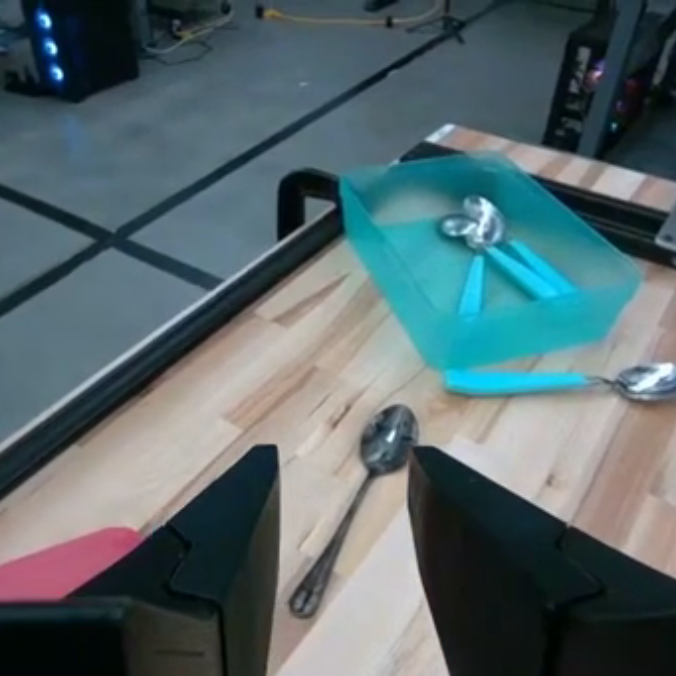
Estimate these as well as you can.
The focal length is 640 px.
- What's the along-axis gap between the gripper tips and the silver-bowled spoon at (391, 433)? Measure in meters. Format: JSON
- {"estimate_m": 0.319}
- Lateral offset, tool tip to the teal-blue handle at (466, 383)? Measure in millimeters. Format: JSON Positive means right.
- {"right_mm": 130}
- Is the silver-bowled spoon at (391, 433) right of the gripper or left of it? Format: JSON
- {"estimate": "right"}
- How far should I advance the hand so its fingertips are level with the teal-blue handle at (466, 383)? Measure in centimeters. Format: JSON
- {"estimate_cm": 37.2}
